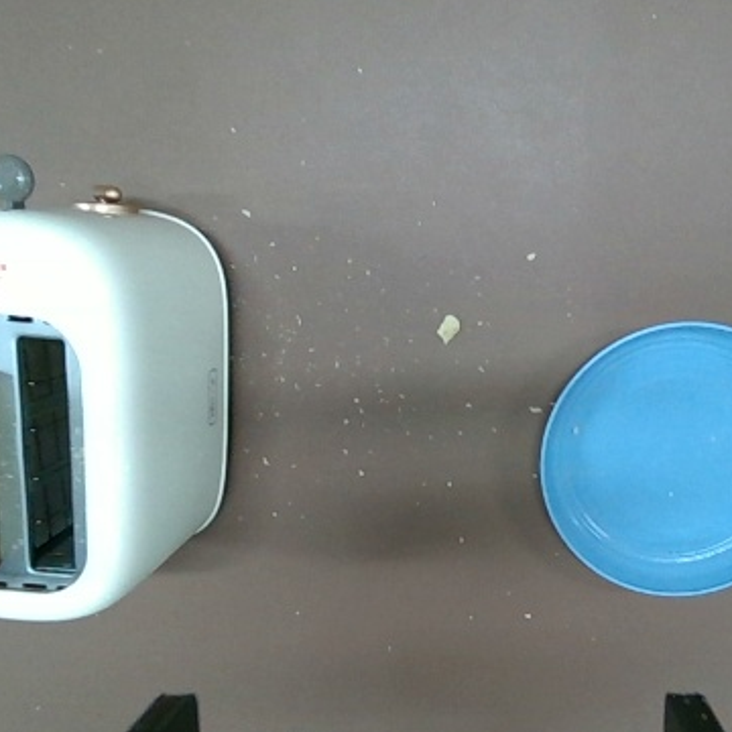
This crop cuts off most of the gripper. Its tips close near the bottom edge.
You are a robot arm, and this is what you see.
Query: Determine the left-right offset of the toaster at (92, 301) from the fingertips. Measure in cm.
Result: For the fingers to line up with the toaster, the hand should shift 18.6 centimetres to the left.
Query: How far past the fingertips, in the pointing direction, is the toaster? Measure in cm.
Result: In the gripper's forward direction, the gap from the tips to the toaster measures 23.7 centimetres.
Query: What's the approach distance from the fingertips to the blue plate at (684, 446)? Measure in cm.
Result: To be level with the blue plate, the gripper must still advance 39.9 centimetres.
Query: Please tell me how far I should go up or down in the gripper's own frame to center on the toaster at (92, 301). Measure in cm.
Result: For the arm to point straight at the toaster at (92, 301), its up/down shift in gripper coordinates is 9.8 centimetres up.
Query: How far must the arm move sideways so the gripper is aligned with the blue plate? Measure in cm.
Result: The side offset from the fingertips to the blue plate works out to 15.2 centimetres to the right.
